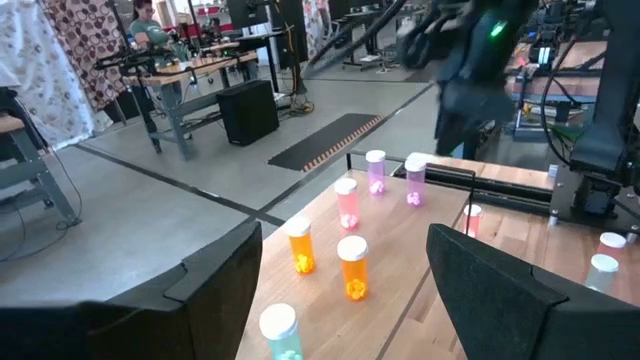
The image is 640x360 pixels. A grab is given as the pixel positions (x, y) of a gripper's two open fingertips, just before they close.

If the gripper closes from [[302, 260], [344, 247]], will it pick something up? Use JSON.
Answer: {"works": false, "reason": "slips"}

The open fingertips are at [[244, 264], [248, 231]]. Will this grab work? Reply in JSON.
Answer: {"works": false, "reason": "misses"}

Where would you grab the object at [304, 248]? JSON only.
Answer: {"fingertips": [[280, 251], [322, 242]]}

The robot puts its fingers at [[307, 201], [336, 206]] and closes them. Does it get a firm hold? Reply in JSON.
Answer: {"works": false, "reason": "finger_hits_object"}

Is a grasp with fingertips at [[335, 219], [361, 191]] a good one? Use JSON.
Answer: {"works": true}

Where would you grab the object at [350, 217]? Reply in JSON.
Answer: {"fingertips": [[325, 204], [371, 204]]}

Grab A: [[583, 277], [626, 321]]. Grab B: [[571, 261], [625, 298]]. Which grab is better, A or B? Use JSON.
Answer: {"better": "B", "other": "finger_hits_object"}

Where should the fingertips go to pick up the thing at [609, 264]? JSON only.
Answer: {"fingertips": [[581, 264], [619, 292]]}

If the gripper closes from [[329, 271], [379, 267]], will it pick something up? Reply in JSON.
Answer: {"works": true}

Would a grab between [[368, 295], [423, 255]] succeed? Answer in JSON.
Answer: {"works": false, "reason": "misses"}

